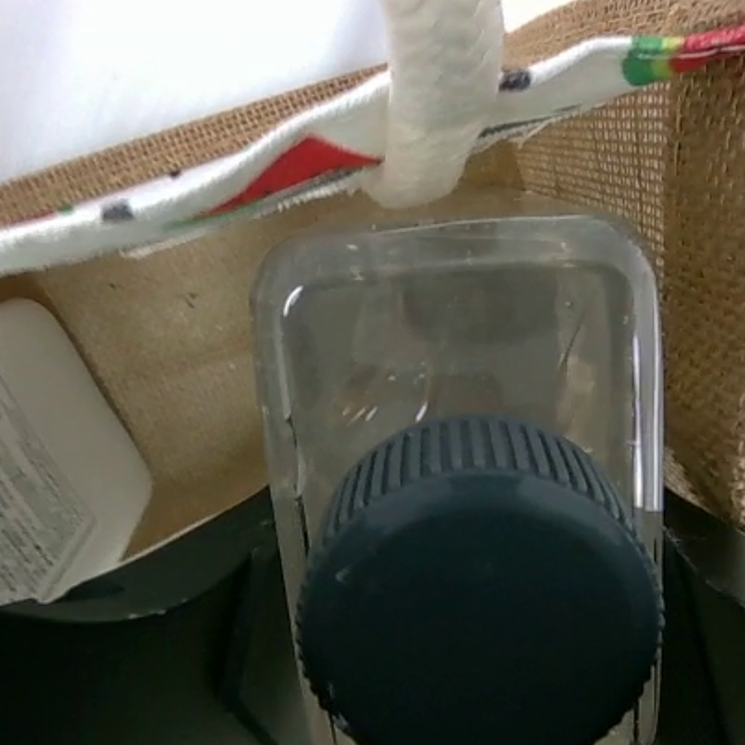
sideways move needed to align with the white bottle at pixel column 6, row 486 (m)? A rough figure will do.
left 0.10 metres
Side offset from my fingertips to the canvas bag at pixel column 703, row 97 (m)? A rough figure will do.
right 0.03 metres
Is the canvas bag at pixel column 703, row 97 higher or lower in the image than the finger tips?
higher
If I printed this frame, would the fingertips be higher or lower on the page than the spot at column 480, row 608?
higher
